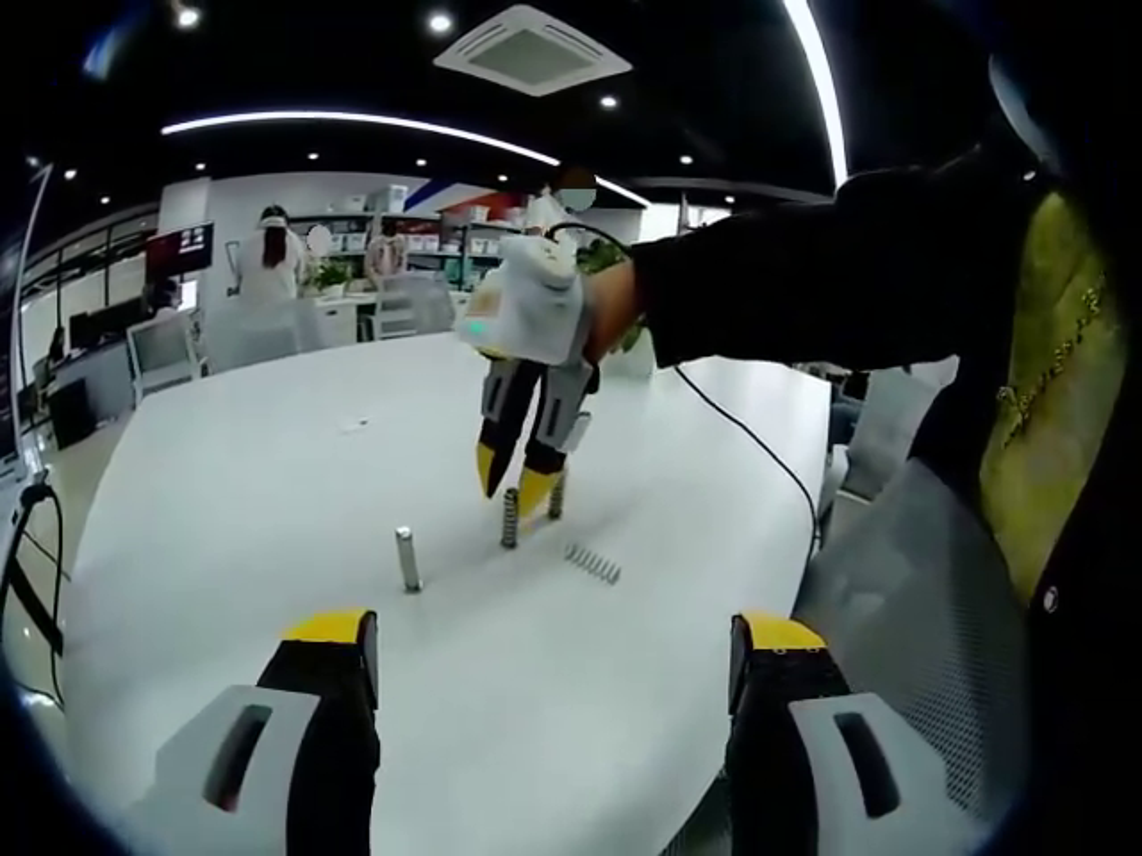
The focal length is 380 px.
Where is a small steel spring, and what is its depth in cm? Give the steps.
Pixel: (589, 560)
Endpoints: (565, 549), (619, 578)
Apparent size = √((619 − 565)² + (578 − 549)²) = 61 px
Actual size ≈ 5.5 cm
Distance = focal length × actual size / apparent size = 380 × 5.5 / 61 = 34.3 cm
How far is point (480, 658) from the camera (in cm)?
22.0
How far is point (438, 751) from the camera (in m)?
0.15
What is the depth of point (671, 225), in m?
4.83
